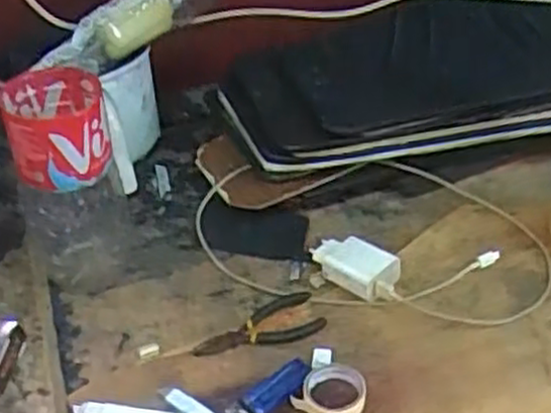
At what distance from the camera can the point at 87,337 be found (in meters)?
0.677

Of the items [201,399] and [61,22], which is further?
[61,22]

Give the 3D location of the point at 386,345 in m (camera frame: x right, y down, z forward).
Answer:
(0.094, 0.118, 0.660)

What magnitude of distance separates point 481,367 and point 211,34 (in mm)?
481

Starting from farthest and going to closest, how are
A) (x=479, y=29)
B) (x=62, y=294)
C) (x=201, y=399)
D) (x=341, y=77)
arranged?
(x=479, y=29) → (x=341, y=77) → (x=62, y=294) → (x=201, y=399)

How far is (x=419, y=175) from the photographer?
0.806m

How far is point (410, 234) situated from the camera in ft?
2.525

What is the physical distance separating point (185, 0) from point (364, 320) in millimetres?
379

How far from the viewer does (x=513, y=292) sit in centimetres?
70.0

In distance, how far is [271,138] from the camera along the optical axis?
2.429 ft

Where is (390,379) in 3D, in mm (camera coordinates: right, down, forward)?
(94, 141, 636)

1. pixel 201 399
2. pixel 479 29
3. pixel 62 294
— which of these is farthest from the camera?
pixel 479 29

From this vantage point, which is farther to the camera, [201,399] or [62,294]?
[62,294]

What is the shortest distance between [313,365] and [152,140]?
34.3 centimetres

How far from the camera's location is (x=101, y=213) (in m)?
0.726

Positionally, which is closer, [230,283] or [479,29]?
[230,283]

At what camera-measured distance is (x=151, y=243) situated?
30.10 inches

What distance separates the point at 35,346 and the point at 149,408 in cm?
11.5

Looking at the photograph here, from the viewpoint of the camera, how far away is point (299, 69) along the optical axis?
2.607 feet

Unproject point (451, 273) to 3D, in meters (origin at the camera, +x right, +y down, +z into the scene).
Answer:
(0.163, 0.062, 0.723)

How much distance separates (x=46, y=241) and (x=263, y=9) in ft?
1.135

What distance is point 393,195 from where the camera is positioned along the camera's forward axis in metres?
0.809

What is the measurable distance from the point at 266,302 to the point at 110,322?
14.1 centimetres
